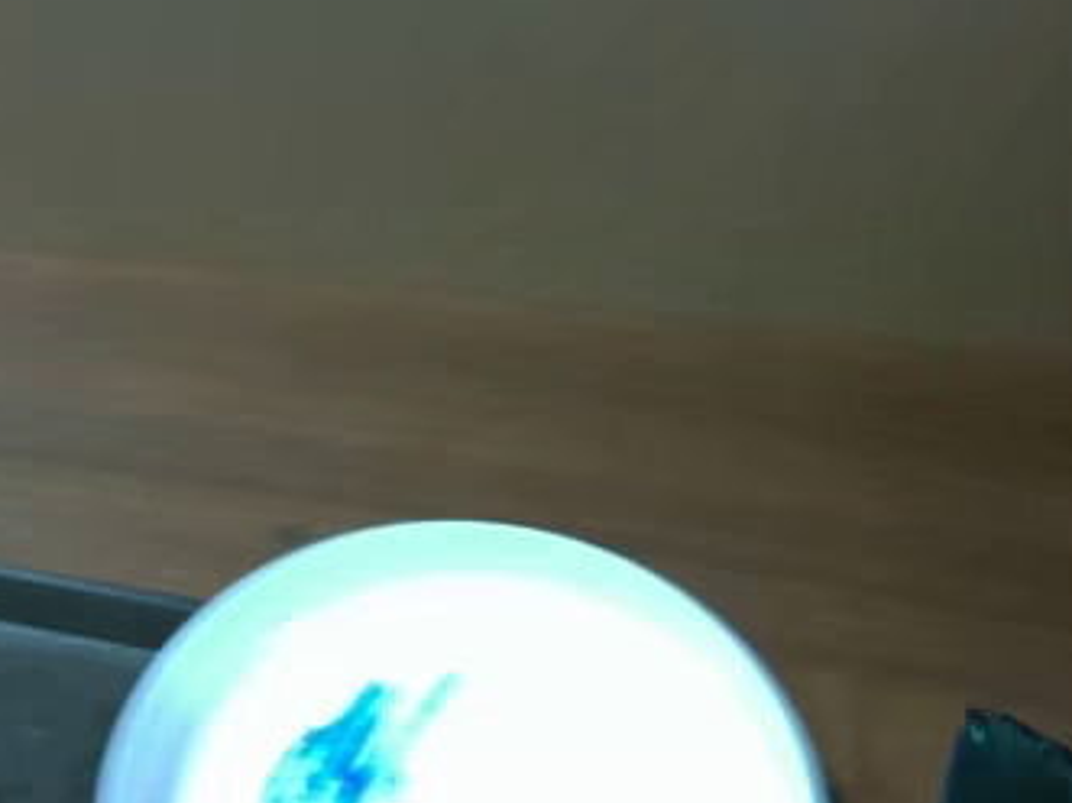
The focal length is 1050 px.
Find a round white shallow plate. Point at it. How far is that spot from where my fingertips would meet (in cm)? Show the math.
Where the fingertips would meet: at (435, 758), depth ~ 9.5 cm
Round white shallow plate: at (458, 759), depth ~ 30.2 cm
Ahead = object depth - fingertip depth = 30.2 - 9.5 = 20.7 cm
Right of the fingertips ~ 0.6 cm
Down from the fingertips ~ 7.7 cm
Total distance = sqrt(ahead**2 + right**2 + down**2) = sqrt(20.7**2 + 0.6**2 + 7.7**2) = 22.1 cm
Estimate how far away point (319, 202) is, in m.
0.626
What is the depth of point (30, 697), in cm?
33.5
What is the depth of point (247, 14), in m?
0.579
